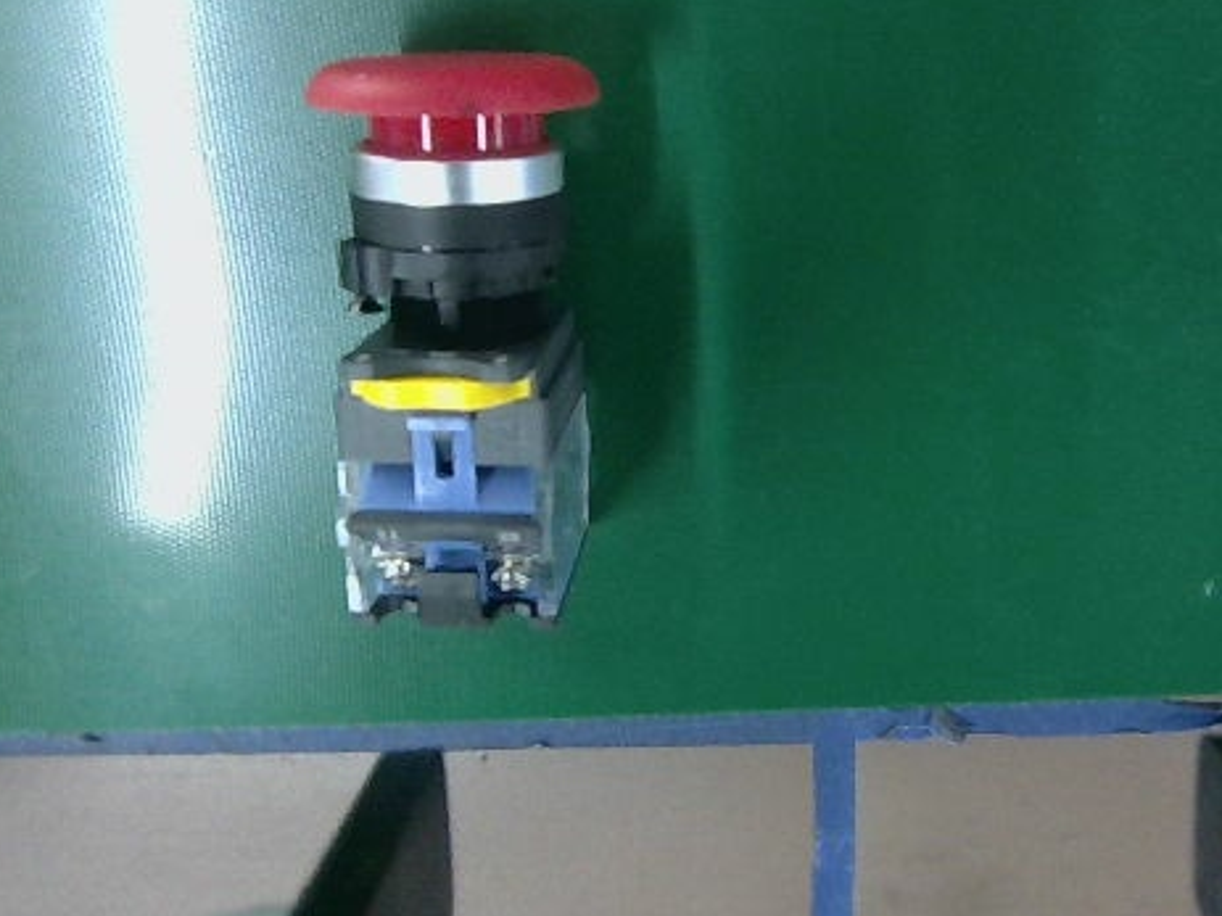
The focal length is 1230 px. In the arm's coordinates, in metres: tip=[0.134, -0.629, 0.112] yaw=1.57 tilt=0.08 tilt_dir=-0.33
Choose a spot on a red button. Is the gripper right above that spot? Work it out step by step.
Red button: at (455, 365)
Going straight down, the gripper lands at: (801, 626)
Gap right in the image ≈ -0.046 m
Gap up in the image ≈ 0.052 m
Image right, in the arm's axes = (cos(yaw), sin(yaw)) = (cos(1.57), sin(1.57)) = (0.001, 1.000)
Image up, in the arm's axes = (-sin(yaw), cos(yaw)) = (-1.000, 0.001)
Move = gap right * image right + gap up * image up = -0.046 * (0.001, 1.000) + 0.052 * (-1.000, 0.001) = (-0.052, -0.046) m
Goal = tip + move = (0.134, -0.629) + (-0.052, -0.046) = (0.082, -0.675) m
Distance to move = sqrt((-0.052)^2 + (-0.046)^2) = 0.069 m
Lined up (within 0.02 m)? 0.069 >= 0.02, so no
